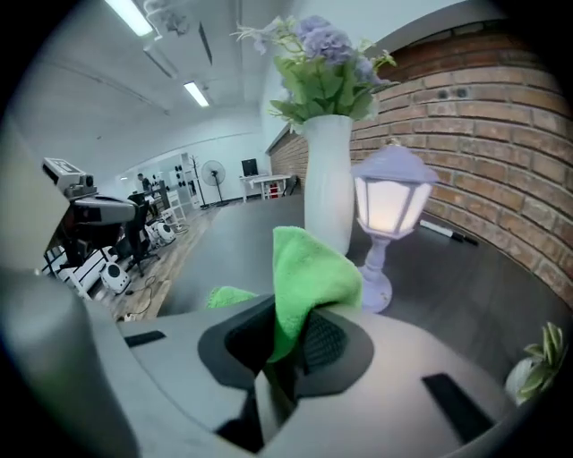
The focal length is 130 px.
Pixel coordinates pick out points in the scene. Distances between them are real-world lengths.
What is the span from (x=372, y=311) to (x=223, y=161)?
4785 millimetres

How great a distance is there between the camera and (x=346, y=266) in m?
0.10

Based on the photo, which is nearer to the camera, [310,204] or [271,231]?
[310,204]

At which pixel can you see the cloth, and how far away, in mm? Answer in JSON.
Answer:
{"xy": [309, 269], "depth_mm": 96}

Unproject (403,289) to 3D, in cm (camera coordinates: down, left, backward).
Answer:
(8.9, -17.2, -15.9)

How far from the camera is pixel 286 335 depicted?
8.5 centimetres

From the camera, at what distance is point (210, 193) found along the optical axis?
405.0 centimetres

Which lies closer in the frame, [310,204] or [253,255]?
[310,204]

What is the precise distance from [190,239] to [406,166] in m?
2.82

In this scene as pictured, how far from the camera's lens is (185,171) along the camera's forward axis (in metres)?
3.54

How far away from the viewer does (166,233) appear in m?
2.01

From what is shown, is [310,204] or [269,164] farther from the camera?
[269,164]

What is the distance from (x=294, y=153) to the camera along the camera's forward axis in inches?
68.74

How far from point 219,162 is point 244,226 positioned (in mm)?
4429

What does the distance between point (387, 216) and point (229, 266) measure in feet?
0.89

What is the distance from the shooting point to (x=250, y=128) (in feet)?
11.39

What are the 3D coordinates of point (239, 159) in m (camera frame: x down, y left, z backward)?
(-2.223, 1.577, -3.809)

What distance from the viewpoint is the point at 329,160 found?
0.588 ft
